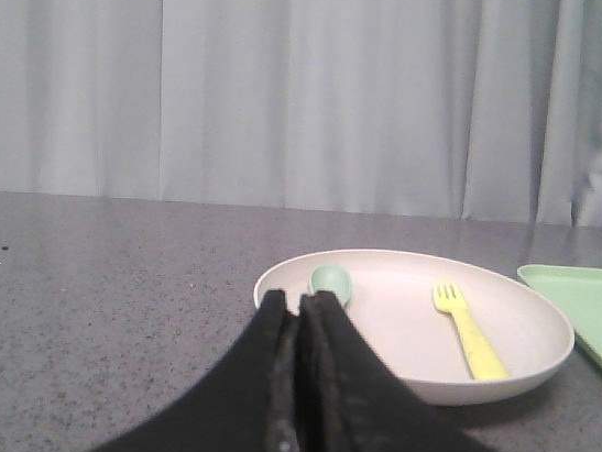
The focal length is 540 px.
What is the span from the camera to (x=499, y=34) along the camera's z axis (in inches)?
27.99

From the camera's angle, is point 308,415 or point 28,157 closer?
point 308,415

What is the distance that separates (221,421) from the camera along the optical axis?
6.8 centimetres

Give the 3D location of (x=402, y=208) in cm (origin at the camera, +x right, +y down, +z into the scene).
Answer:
(14.9, -2.6, 79.1)

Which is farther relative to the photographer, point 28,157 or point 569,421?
point 28,157

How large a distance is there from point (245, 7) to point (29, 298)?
1.555ft

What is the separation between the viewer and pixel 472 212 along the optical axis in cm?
78.8

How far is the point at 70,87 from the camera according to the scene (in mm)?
754

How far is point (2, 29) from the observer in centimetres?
73.6

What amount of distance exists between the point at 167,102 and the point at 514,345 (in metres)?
0.560

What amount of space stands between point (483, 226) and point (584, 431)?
0.474m

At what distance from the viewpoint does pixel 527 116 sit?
745 mm

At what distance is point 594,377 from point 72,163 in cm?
69.8

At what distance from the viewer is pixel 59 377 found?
33.5cm

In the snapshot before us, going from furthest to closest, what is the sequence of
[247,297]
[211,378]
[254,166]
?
[254,166] > [247,297] > [211,378]

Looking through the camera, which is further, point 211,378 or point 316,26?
point 316,26

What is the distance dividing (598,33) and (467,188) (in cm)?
27.4

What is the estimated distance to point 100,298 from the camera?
0.449 m

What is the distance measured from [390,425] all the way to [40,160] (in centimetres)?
82.0

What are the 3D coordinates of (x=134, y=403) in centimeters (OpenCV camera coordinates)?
(-9.4, 10.0, 31.3)

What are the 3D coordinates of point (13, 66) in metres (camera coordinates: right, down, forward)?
(-0.397, -0.221, 0.749)

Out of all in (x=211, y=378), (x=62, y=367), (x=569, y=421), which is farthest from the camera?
(x=62, y=367)

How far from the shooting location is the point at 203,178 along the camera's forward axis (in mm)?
784
